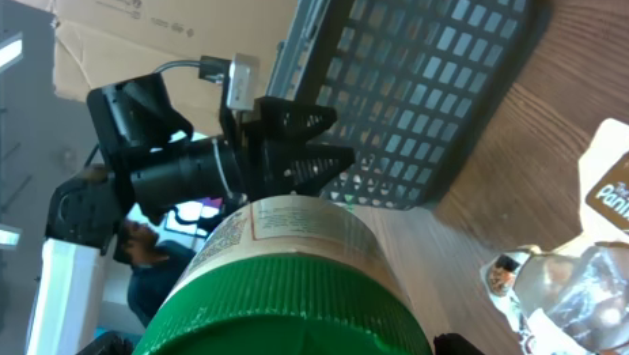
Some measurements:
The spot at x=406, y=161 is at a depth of 62.1 cm.
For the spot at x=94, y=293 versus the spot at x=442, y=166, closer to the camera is the spot at x=94, y=293.
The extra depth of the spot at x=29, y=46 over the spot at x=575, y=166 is 279.5 cm.
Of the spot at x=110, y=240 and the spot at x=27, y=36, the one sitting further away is the spot at x=27, y=36.
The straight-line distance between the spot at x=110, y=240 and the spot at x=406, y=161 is 39.4 cm.
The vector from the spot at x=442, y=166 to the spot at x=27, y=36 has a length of 361.1 cm.
